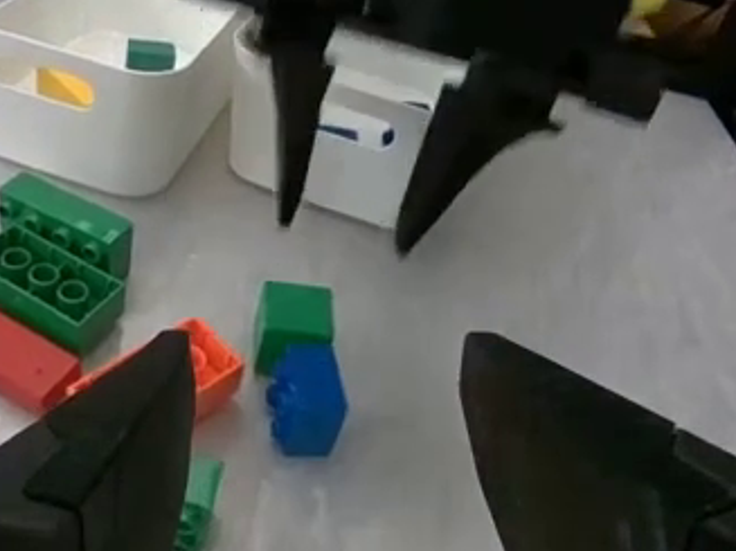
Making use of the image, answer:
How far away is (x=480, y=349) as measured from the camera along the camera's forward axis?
0.335 ft

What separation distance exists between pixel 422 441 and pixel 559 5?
0.183m

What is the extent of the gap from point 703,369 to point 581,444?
36.1cm

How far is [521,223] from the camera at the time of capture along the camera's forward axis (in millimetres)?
461

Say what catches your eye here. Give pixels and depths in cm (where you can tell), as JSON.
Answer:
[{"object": "green block", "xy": [151, 55], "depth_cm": 35.0}, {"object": "yellow block", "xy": [59, 86]}, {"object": "blue block", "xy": [304, 401], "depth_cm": 27.7}]

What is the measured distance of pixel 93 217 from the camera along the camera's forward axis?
0.316 meters

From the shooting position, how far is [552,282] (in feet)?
1.400

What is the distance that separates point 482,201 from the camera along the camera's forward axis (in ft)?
1.540

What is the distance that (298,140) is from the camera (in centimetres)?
27.3

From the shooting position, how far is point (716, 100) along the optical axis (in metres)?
0.676

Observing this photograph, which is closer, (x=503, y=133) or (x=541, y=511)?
(x=541, y=511)

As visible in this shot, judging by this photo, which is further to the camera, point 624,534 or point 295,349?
point 295,349

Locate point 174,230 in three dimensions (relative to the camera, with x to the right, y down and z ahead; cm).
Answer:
(-10.2, -2.4, 37.3)

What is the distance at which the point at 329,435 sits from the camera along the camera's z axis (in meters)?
0.287

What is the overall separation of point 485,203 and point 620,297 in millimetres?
94

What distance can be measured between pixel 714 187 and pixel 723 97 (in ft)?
0.508

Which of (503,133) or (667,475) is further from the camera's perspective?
(503,133)

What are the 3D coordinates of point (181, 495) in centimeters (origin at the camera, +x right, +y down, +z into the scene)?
(-2.5, 2.9, 9.5)
